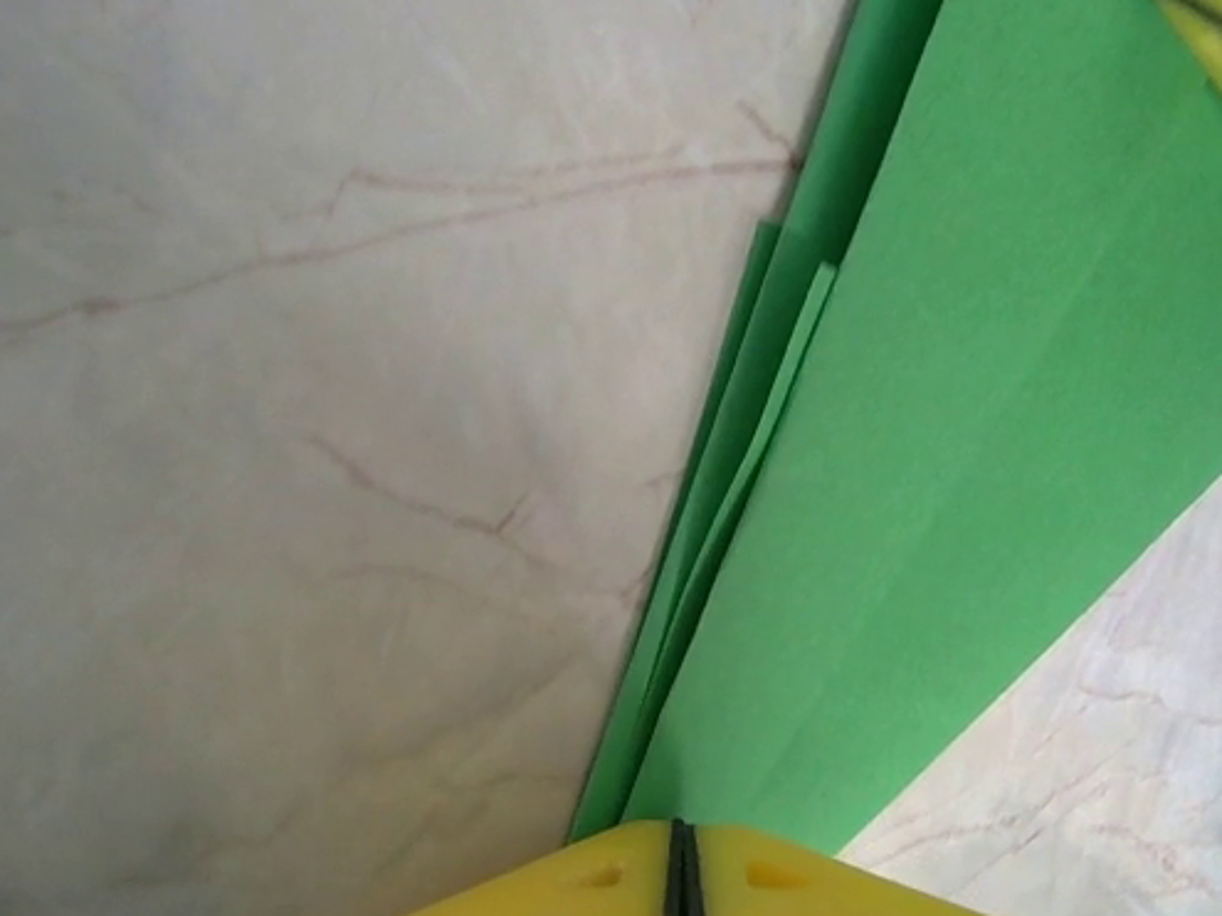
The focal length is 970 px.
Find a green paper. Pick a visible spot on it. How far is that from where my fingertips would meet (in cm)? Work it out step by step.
Where the fingertips would meet: pixel (683, 873), depth ≈ 9.3 cm
Green paper: pixel (1060, 329), depth ≈ 11.2 cm
Forward = object depth − fingertip depth = 11.2 − 9.3 = 1.9 cm
Right of the fingertips ≈ 4.4 cm
Down from the fingertips ≈ -5.6 cm
Straight-line distance = √(forward² + right² + down²) = √(1.9² + 4.4² + (-5.6)²) = 7.4 cm
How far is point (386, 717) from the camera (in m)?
0.074
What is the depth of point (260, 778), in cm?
6.9
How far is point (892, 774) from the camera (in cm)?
11.8
